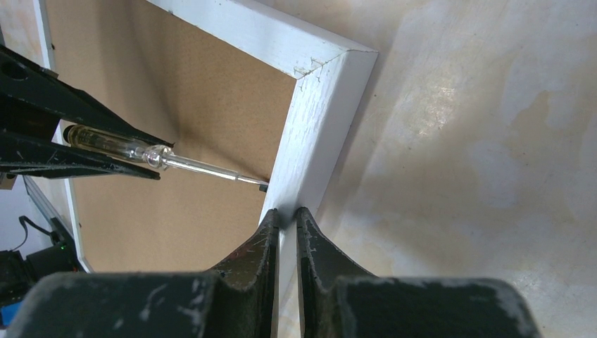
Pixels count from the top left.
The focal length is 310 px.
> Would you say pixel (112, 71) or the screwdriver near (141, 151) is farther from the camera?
Pixel (112, 71)
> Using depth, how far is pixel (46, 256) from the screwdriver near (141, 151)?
21.5 inches
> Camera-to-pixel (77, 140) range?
6.7 inches
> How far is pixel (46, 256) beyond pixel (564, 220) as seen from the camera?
17.7 inches
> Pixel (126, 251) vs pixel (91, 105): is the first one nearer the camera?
No
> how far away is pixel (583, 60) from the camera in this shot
3.4 inches
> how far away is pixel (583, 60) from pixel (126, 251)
15.8 inches
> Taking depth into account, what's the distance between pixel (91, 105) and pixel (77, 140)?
0.8 inches
